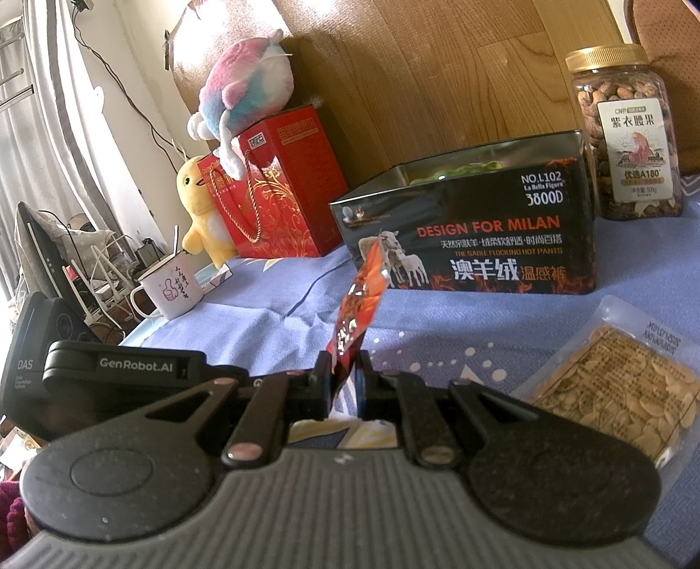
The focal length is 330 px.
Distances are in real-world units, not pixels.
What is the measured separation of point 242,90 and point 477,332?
1.201 ft

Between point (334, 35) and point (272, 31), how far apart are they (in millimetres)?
117

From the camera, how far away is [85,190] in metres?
0.836

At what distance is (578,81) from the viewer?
0.186 meters

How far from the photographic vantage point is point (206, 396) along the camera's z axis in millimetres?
74

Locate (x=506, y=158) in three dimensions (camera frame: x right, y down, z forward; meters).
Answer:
(0.151, -0.113, 0.259)

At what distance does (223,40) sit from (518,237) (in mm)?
579

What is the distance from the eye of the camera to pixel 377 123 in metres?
0.409

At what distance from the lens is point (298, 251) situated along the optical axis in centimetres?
45.3

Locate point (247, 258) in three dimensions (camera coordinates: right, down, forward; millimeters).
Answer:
(-162, -40, 543)

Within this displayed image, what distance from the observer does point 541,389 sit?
119mm

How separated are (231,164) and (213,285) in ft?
0.680

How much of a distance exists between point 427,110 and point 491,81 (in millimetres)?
92

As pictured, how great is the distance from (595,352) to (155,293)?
52.8 cm

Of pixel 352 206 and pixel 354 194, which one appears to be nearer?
pixel 352 206

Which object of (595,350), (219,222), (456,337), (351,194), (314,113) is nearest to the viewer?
(595,350)

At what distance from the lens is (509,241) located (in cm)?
18.1

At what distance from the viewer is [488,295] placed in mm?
208

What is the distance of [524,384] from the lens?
13.1 cm

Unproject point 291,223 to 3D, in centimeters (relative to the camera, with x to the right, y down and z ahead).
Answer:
(-6.7, -7.7, 42.7)

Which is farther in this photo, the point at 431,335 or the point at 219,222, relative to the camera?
the point at 219,222

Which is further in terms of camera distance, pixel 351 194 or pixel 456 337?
pixel 351 194

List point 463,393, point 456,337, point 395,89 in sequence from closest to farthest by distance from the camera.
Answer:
1. point 463,393
2. point 456,337
3. point 395,89
